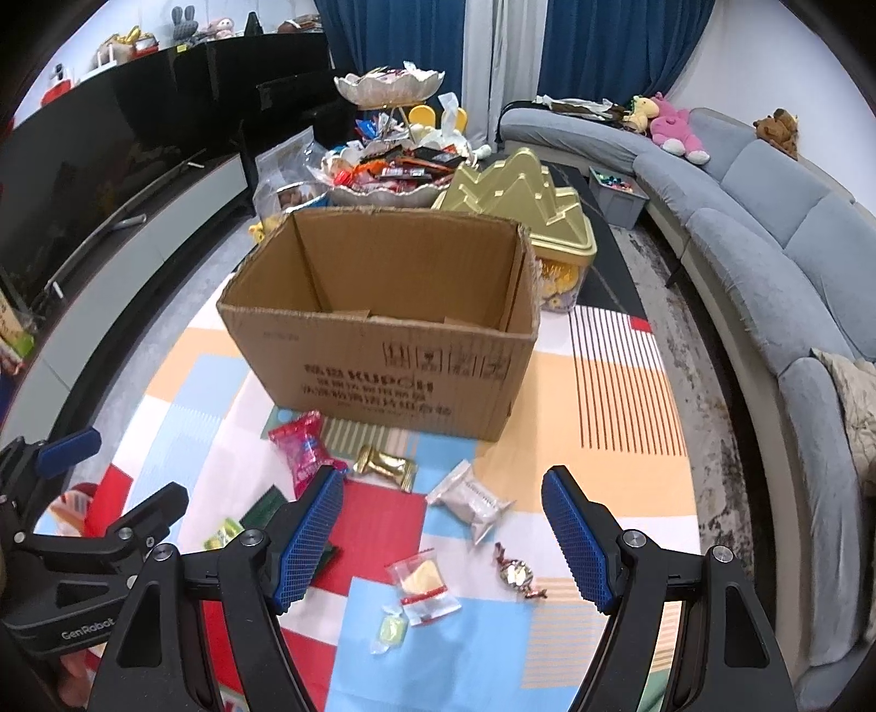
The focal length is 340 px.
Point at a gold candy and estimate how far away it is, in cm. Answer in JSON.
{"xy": [393, 468], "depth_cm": 28.8}
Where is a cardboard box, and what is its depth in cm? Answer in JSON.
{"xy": [387, 359], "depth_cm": 22.7}
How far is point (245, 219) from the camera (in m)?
1.487
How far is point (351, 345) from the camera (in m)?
0.220
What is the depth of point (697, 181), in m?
1.048
